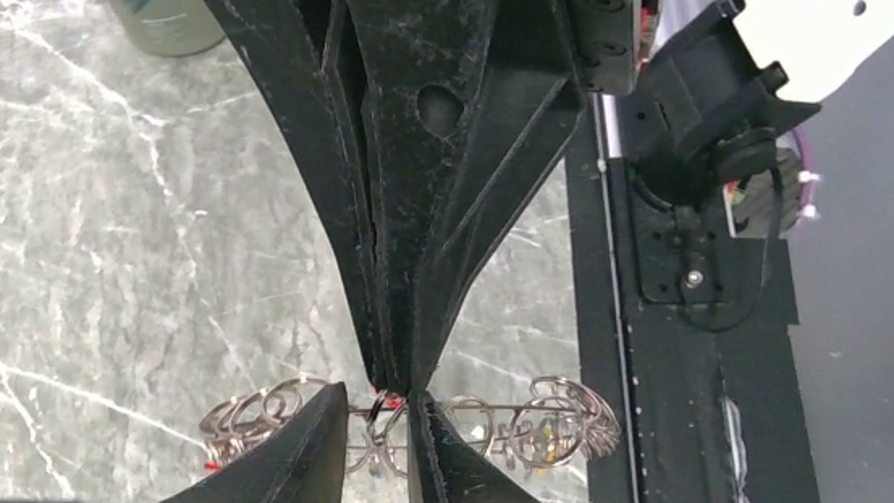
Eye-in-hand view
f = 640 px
Along the approach direction, how far is the grey-green bottle seen at (156, 4) past the fingertips, in mm? -> 389
lateral delta fingertips to the grey-green bottle seen at (156, 4)
Answer in mm. -> 178 to the left
